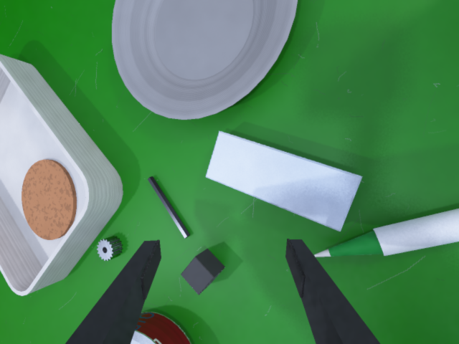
Depth reading at the driver bit?
A: 217 mm
B: 1047 mm
C: 99 mm
D: 476 mm
A: 217 mm
Measured only along the gripper's pointing direction, how far away from the fingertips is the gear?
A: 18 mm
B: 82 mm
C: 175 mm
D: 38 mm
B: 82 mm
Check whether the end effector's approach axis comes within 50 mm of the plate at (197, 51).
A: No
B: Yes
A: No
how far to strafe and how far to raise or lower to aim at the tray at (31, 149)
A: left by 222 mm / up by 19 mm
B: right by 222 mm / up by 19 mm
A: left by 222 mm / up by 19 mm
Quick check: fingertips to the block at (284, 179), along the approach axis, how far?
A: 32 mm
B: 48 mm
A: 32 mm
